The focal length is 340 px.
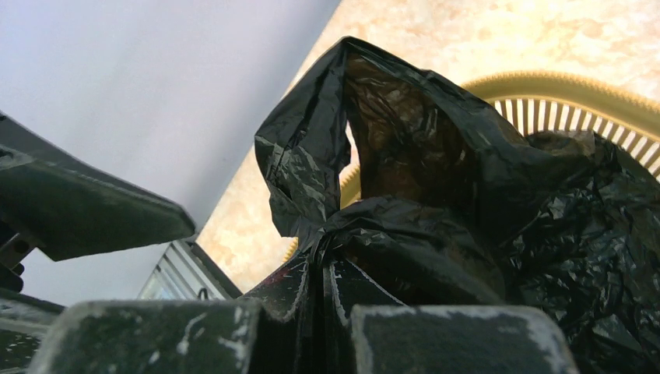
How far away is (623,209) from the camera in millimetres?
172

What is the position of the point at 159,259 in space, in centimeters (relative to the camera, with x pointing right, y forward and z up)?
(-38.6, 75.3, -15.9)

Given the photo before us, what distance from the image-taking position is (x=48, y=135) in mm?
507

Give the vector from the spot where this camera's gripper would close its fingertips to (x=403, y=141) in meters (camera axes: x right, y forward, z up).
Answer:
(0.041, 0.019, 0.044)

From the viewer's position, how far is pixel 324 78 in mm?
147

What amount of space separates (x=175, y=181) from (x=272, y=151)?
2.074ft

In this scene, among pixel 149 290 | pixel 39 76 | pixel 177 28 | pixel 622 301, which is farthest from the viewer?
pixel 149 290

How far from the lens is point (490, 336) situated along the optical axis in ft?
0.103

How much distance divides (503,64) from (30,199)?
56.5cm

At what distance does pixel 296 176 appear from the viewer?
13.1cm

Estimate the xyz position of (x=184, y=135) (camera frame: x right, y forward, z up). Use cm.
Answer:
(-28.9, 66.2, 10.5)

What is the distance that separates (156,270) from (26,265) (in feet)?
0.756

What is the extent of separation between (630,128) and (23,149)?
0.267 m

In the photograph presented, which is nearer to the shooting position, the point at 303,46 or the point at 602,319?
the point at 602,319

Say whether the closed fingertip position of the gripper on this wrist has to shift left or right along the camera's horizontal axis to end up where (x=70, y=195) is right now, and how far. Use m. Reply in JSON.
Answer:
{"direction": "left", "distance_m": 0.089}

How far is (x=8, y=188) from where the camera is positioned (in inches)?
4.72

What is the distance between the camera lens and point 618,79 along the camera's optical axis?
0.423 meters

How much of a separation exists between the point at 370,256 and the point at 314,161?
1.66 inches

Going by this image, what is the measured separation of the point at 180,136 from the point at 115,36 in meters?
0.200

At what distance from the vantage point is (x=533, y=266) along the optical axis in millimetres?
182

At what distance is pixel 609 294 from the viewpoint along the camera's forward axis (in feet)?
0.551

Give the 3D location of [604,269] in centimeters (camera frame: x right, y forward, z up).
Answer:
(14.1, 17.1, -4.1)

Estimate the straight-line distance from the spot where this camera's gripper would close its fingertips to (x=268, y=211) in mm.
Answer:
511

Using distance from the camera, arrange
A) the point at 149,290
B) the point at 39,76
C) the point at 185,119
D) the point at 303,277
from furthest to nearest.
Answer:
1. the point at 149,290
2. the point at 185,119
3. the point at 39,76
4. the point at 303,277

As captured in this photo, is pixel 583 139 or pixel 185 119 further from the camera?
pixel 185 119

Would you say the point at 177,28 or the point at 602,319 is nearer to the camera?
the point at 602,319

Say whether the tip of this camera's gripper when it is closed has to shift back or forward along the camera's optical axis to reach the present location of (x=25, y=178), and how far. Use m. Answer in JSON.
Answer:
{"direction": "back", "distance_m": 0.033}
